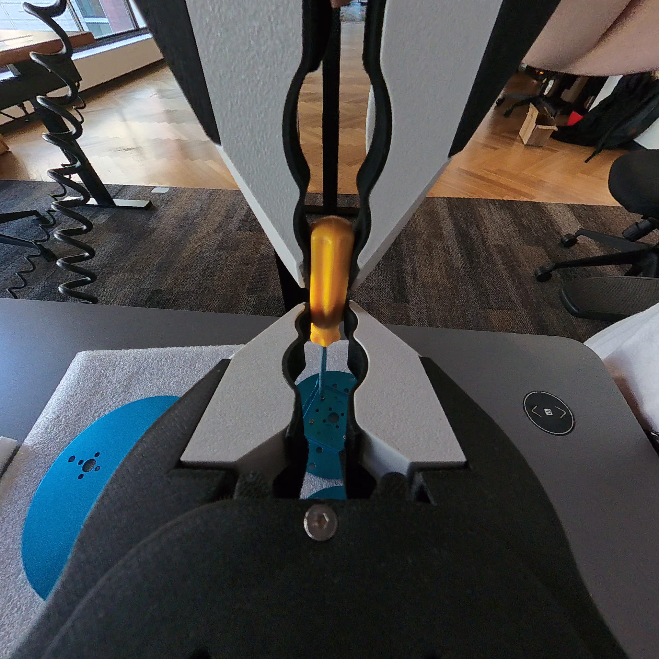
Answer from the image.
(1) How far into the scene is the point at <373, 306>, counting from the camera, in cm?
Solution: It's about 123.4 cm away.
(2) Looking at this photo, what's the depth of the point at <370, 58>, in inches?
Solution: Around 2.7 in.
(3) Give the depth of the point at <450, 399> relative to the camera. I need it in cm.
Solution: The point at <450, 399> sits about 7.9 cm away.
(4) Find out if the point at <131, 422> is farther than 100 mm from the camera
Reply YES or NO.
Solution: YES
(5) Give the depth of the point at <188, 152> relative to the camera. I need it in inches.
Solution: About 90.2 in from the camera.
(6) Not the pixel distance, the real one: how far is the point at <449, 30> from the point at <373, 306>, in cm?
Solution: The distance is about 118.7 cm.
